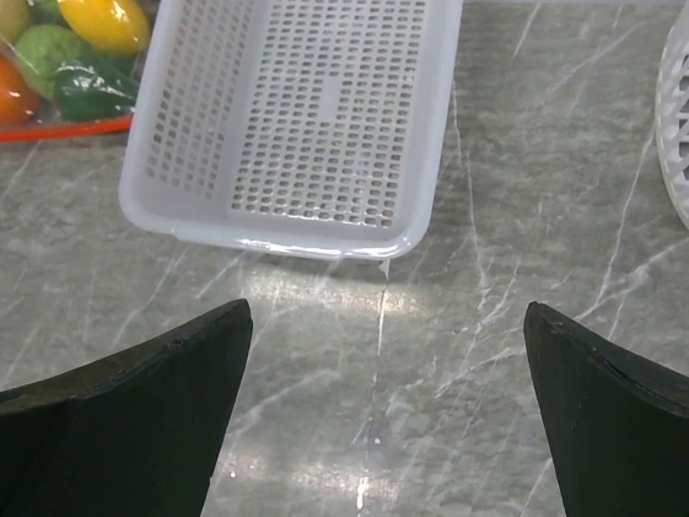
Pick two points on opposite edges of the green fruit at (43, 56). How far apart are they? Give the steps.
Actual size ≈ 6.8 cm
Edge pixels: (26, 80), (65, 28)
Size in the image = √((65 − 26)² + (80 − 28)²) = 65 px
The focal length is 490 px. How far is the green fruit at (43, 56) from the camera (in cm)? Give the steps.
Depth = focal length × actual size ÷ size in the image = 490 × 6.8 ÷ 65 = 51.3 cm
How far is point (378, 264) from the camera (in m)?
0.468
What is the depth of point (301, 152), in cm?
49.9
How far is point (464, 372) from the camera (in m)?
0.438
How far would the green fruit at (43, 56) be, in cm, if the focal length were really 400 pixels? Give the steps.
Depth = focal length × actual size ÷ size in the image = 400 × 6.8 ÷ 65 = 41.8 cm
